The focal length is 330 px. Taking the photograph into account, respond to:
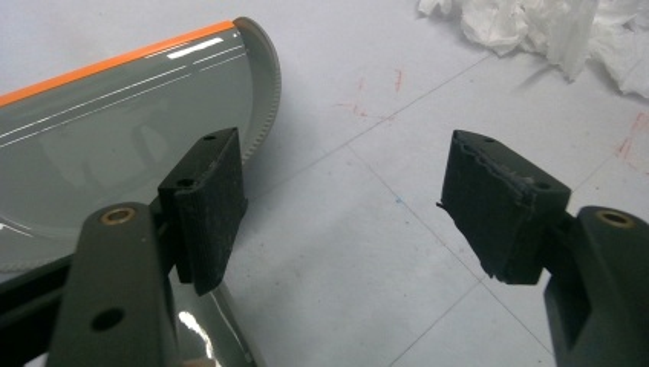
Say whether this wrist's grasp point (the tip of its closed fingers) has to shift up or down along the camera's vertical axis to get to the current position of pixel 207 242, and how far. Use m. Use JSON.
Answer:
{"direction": "down", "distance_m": 0.019}

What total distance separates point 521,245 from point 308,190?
0.106 metres

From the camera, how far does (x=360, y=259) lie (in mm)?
149

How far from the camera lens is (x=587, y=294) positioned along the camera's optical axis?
0.061 metres

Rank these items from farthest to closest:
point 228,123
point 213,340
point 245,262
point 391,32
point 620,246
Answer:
point 391,32, point 228,123, point 245,262, point 213,340, point 620,246

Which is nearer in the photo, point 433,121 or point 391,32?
point 433,121

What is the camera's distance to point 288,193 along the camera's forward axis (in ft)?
0.545

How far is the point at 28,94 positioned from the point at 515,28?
310mm

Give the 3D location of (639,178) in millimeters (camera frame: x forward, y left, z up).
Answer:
(171, -163, 3)

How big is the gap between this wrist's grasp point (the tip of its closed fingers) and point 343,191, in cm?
6.0

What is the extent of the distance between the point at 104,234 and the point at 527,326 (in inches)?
6.01

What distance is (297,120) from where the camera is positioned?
0.626ft

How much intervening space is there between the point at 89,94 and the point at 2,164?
57 mm

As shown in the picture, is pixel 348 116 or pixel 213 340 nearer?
pixel 213 340

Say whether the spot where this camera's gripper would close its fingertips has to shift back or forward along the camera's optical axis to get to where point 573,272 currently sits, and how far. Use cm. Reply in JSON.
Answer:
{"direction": "back", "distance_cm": 4.1}

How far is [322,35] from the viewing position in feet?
0.754

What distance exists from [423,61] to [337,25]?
0.220ft

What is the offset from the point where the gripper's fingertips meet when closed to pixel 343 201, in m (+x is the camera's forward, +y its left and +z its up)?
(0.057, -0.005, -0.013)

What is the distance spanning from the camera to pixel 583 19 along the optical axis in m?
0.216

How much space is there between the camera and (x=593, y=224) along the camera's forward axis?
6.9 centimetres

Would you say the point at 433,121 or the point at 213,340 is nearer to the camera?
the point at 213,340

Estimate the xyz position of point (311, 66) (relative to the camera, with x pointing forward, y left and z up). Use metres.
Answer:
(0.214, 0.009, 0.076)

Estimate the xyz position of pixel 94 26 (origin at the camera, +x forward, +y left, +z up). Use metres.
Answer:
(0.232, 0.162, 0.111)

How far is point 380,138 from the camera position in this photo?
0.185 meters

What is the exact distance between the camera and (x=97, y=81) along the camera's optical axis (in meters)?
0.202

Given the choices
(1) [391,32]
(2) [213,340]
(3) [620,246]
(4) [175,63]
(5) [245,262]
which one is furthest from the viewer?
(1) [391,32]

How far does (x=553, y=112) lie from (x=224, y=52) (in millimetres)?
205
